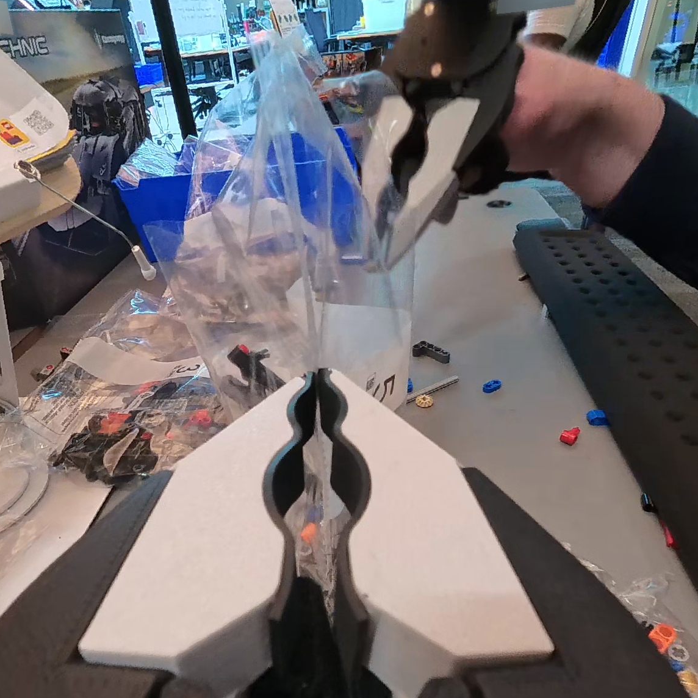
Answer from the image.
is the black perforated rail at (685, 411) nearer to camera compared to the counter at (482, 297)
Yes.
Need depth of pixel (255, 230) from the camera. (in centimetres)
15.4
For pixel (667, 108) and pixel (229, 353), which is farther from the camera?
pixel (667, 108)
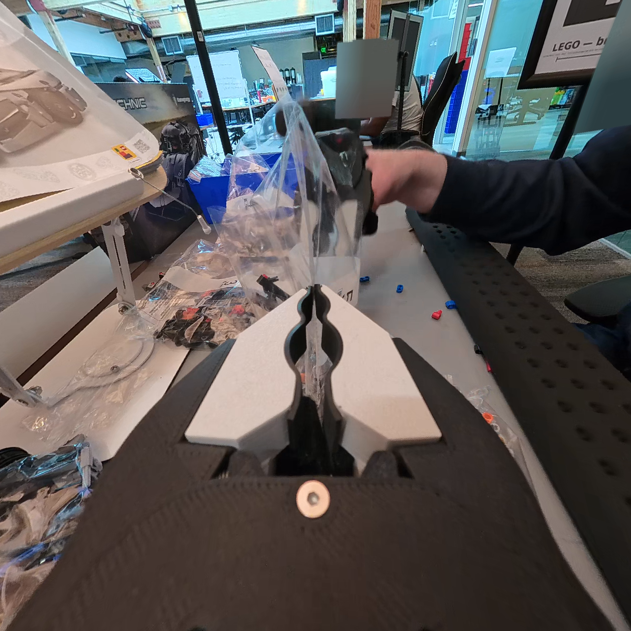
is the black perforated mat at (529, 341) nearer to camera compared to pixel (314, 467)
No.
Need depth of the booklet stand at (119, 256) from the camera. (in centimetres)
30.4
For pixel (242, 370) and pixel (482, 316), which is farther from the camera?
pixel (482, 316)
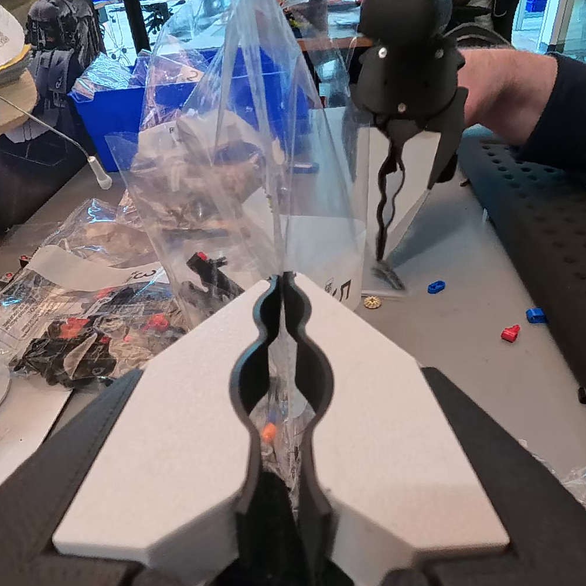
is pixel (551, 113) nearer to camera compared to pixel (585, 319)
No.
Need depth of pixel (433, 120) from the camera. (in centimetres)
36.1
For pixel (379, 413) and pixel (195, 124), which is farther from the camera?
pixel (195, 124)
